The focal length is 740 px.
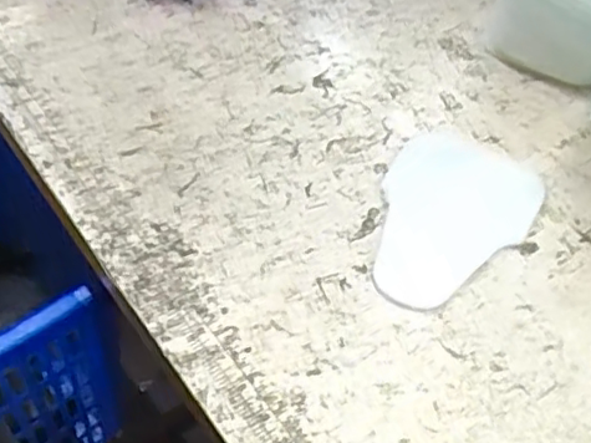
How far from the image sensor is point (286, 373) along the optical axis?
484mm

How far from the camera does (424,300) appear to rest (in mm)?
524

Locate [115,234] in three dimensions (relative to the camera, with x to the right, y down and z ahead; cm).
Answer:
(-13.5, 1.0, 55.0)

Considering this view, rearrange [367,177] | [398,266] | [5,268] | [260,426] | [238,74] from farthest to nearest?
[5,268]
[238,74]
[367,177]
[398,266]
[260,426]

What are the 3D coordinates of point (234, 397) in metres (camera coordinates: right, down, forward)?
(-0.039, 0.112, 0.471)

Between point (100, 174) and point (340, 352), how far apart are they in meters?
0.24

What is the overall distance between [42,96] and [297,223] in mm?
264

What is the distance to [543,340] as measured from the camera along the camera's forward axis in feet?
1.68

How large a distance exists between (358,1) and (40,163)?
1.195 ft

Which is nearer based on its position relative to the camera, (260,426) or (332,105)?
(260,426)

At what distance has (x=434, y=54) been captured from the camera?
0.71m

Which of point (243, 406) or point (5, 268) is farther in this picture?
point (5, 268)

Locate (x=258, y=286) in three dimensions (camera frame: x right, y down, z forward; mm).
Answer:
(-27, 47, 530)

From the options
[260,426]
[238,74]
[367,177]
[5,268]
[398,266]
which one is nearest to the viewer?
[260,426]

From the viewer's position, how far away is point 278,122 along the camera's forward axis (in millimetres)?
639

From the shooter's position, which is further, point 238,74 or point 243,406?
point 238,74

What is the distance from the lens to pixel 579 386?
49.0 centimetres

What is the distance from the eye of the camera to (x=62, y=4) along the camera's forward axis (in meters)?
0.74

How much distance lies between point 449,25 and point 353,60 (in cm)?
11.4

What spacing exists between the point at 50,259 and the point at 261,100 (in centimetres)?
57.5

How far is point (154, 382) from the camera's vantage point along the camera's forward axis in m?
1.25

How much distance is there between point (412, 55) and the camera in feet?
2.33

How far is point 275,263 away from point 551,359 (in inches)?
7.78
